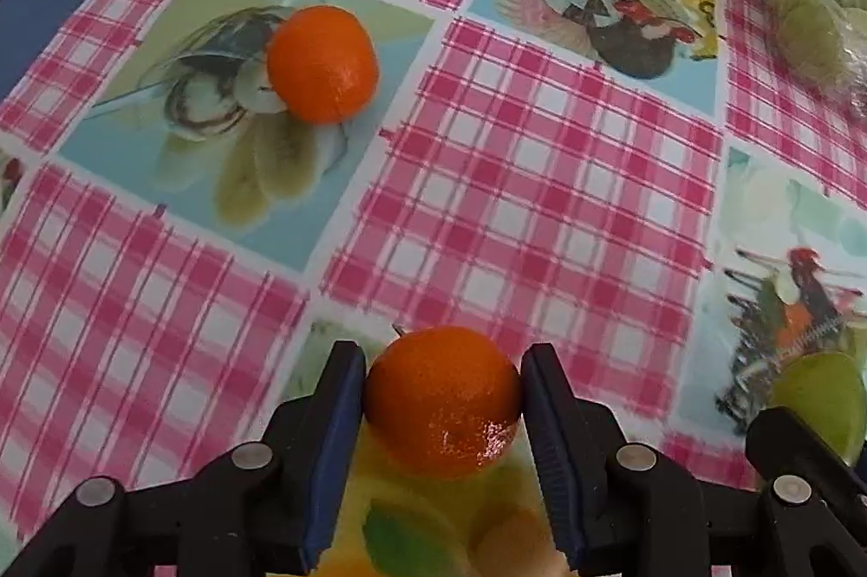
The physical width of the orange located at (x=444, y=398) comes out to 3.4 centimeters.
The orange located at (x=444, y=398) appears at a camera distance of 10.9 centimeters.
